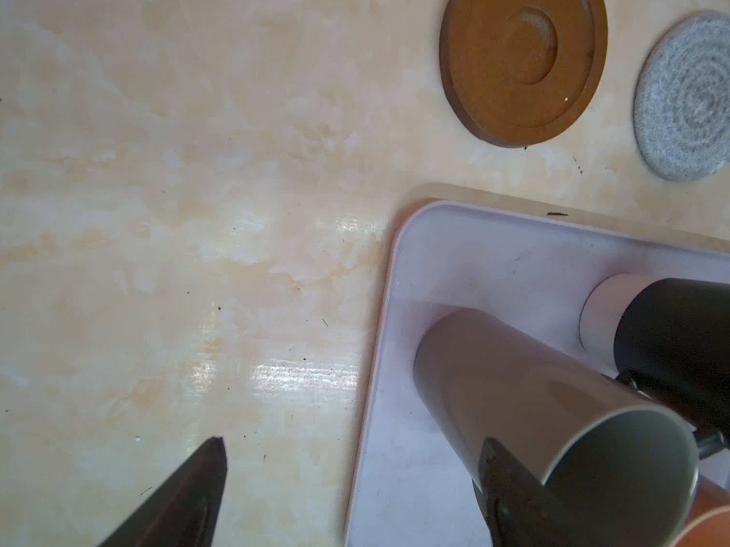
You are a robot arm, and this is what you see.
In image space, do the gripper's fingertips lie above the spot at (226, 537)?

yes

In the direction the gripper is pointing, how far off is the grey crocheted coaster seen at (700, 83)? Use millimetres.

approx. 194 millimetres

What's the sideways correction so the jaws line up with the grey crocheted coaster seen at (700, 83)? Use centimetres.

25.0 centimetres right

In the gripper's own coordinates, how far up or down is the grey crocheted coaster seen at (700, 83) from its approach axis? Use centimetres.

9.5 centimetres up

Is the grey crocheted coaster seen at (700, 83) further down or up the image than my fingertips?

up

